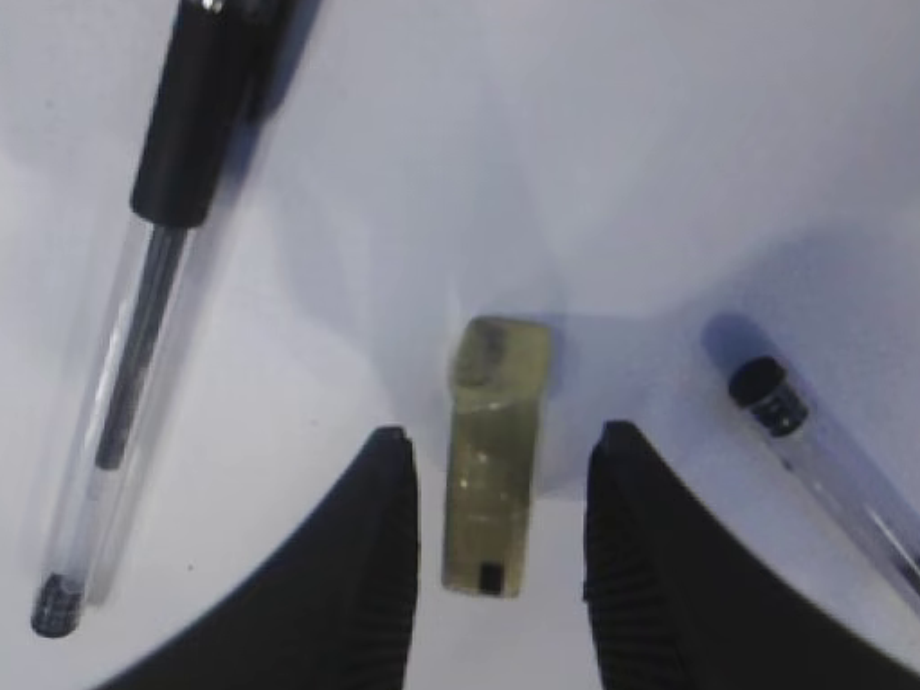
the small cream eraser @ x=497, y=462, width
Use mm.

Maybe 12 millimetres.

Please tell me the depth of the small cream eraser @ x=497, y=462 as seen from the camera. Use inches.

4.5 inches.

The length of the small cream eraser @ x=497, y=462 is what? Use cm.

close to 3.8 centimetres

